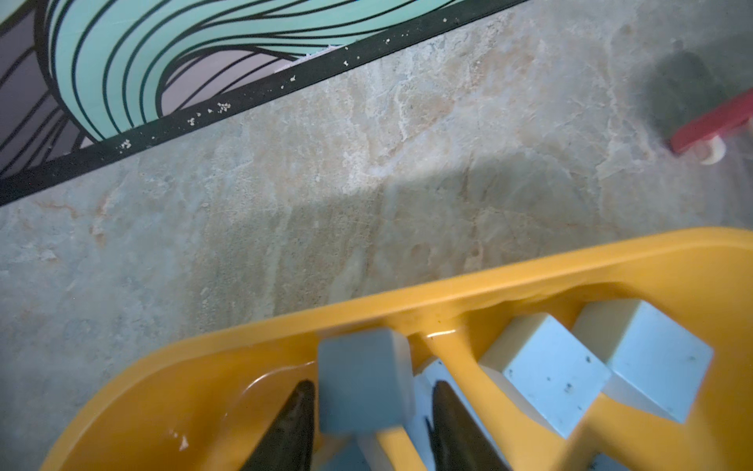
The lateral move that lines the hand up with the yellow tray @ [186, 411] is 7.5 cm left.
